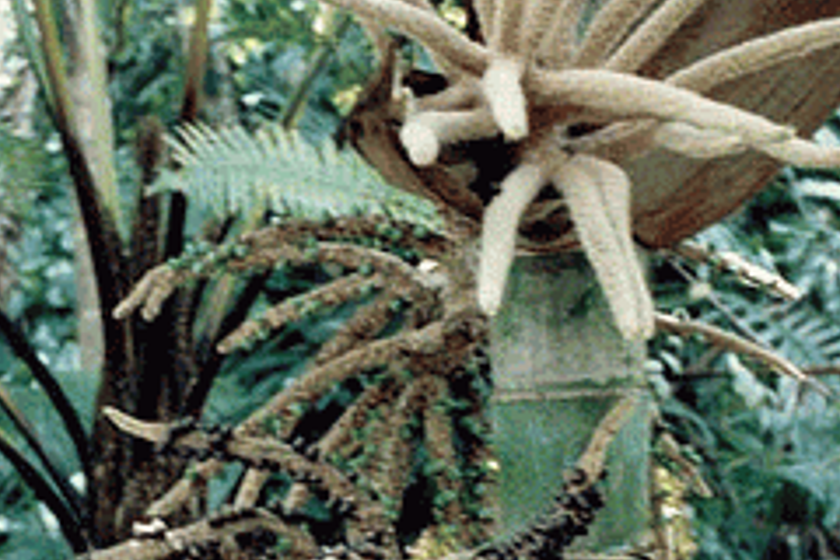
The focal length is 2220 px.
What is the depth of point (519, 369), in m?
2.508
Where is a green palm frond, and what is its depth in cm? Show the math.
Position in the image: (285, 176)
Opposite edges: (176, 155), (435, 211)
Apparent span = sqrt((435 - 176)**2 + (211 - 155)**2) = 265 px
Actual span ~ 38.0 cm
Distance from the camera = focal length * actual span / apparent span = 2220 * 38.0 / 265 = 318.3 cm
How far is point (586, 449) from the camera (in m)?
2.465
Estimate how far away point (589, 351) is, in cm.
247.6
